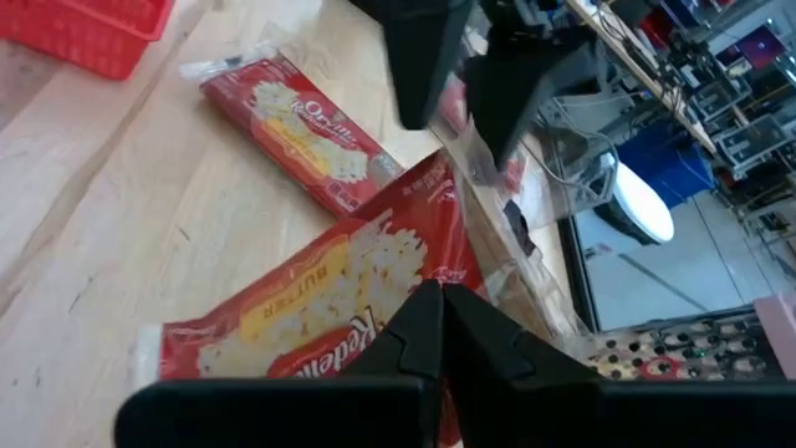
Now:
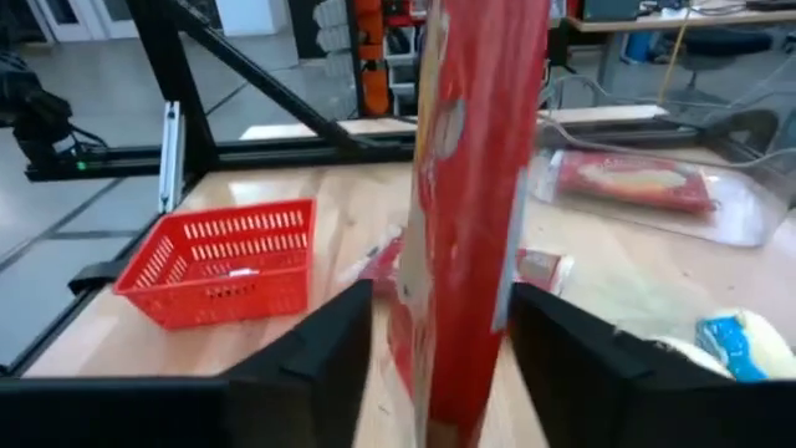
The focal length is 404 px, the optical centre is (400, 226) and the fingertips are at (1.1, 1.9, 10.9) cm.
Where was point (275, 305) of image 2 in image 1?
[82, 55]
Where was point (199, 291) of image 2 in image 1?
out of view
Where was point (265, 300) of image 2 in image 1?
[69, 41]
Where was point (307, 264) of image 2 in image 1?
[154, 35]
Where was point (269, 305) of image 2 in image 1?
[72, 50]
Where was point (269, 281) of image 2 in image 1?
[87, 24]
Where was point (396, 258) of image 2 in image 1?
[258, 84]
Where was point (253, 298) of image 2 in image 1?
[49, 26]
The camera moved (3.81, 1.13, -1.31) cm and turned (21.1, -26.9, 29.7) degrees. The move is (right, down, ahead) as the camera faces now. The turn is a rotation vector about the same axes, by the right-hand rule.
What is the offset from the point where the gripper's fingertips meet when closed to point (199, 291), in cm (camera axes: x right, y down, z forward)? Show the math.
In image 1: out of view, so can't triangulate
Depth by eye ~ 31.3 cm
Right of the camera = (x - centre x) * depth / focal length = (199 - 400) * 31.3 / 404 = -15.6 cm
Down from the camera = (y - centre y) * depth / focal length = (291 - 226) * 31.3 / 404 = 5.0 cm
Offset = (right, down, depth) - fingertips = (-15.6, 5.0, 31.3) - (1.1, 1.9, 10.9) = (-16.7, 3.1, 20.4) cm
Between the fingers? no
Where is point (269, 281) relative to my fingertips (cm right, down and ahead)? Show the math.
In image 1: (87, 24)
Lens distortion: small
With the camera's turn undone = (87, 24) rotated by (-21.1, 26.9, -29.7) degrees = (315, 299)
Parallax in x = 315 - 269 = 46 px
Pixels from centre = 315 - 400 = -85 px
Depth = (focal length * move right - pixels from centre * move ahead) / parallax = (404 * 3.81 - (-85) * (-1.31)) / 46 = (1539.24 - 111.35) / 46 = 1427.89 / 46 = 31.0 cm
Right of the camera = (x - centre x) * depth / focal length = (269 - 400) * 31.0 / 404 = -10.1 cm
Down from the camera = (y - centre y) * depth / focal length = (281 - 226) * 31.0 / 404 = 4.2 cm
Offset = (right, down, depth) - fingertips = (-10.1, 4.2, 31.0) - (1.1, 1.9, 10.9) = (-11.2, 2.3, 20.1) cm
Between the fingers? no
